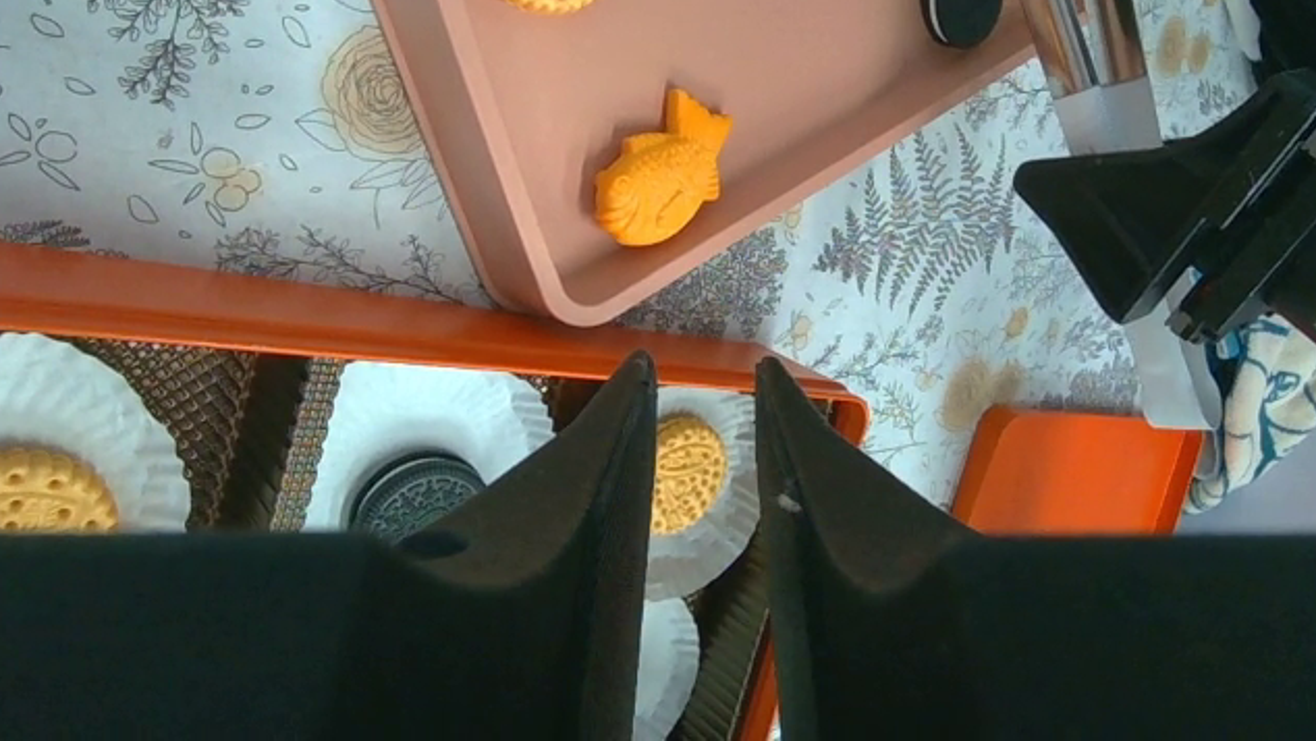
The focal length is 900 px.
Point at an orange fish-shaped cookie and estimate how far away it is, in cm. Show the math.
Position in the image: (659, 181)
Edge pixels: (631, 137), (700, 206)
Apparent span = √((700 - 631)² + (206 - 137)²) = 98 px
Physical span ≈ 3.3 cm
Distance = focal length · physical span / apparent span = 900 · 3.3 / 98 = 30.3 cm
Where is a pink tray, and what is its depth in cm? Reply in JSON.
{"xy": [756, 13], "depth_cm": 32.7}
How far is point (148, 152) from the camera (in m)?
0.233
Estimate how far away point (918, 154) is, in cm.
43.3
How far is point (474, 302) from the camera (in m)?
0.302
